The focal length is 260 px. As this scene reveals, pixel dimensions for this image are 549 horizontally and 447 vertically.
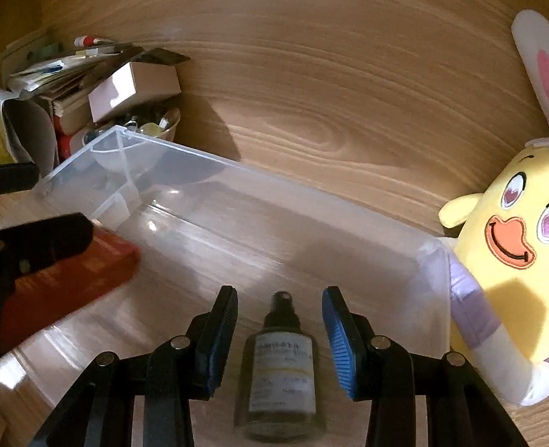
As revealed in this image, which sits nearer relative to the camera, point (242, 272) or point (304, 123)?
point (242, 272)

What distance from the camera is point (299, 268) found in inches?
7.61

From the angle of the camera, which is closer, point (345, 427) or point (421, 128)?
point (345, 427)

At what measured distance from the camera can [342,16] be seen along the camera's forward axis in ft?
0.489

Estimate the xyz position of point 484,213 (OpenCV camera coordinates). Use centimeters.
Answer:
(15.0, -0.8, 13.9)

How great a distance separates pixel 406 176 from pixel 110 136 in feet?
0.858

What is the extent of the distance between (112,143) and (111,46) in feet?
0.474

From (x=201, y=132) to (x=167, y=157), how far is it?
11.5 cm

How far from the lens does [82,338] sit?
130 millimetres

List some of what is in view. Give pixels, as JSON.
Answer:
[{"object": "plush chick", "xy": [533, 271]}, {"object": "spray bottle", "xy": [280, 375]}]

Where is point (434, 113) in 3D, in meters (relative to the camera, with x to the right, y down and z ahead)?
(0.133, -0.093, 0.171)

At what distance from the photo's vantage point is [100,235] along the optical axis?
143 mm

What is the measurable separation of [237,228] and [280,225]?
3.8 cm

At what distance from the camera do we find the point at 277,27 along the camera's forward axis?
6.77 inches

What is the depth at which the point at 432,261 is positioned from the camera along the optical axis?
0.449 ft

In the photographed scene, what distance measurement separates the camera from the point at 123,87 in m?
0.177

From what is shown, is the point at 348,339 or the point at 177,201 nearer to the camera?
the point at 348,339

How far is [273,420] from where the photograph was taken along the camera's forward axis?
0.243 ft
